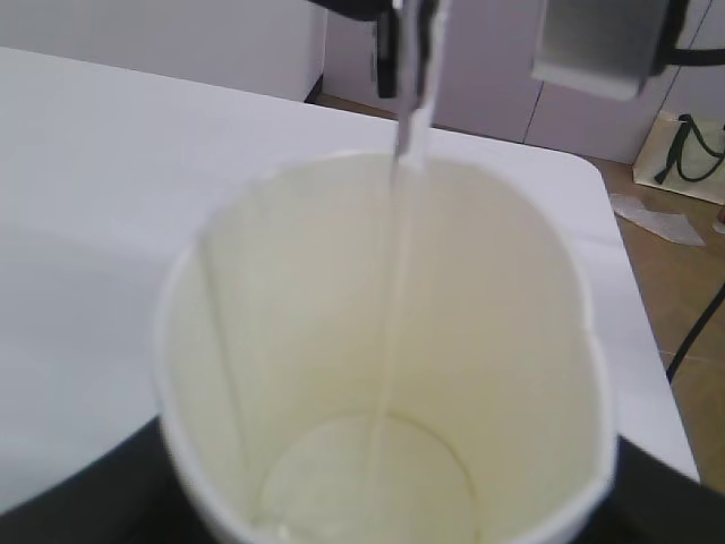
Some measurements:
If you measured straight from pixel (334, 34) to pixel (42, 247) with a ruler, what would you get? 186.9 centimetres
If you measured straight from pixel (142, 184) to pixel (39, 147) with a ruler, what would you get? 8.7 centimetres
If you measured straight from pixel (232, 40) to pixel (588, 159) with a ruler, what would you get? 145.7 centimetres
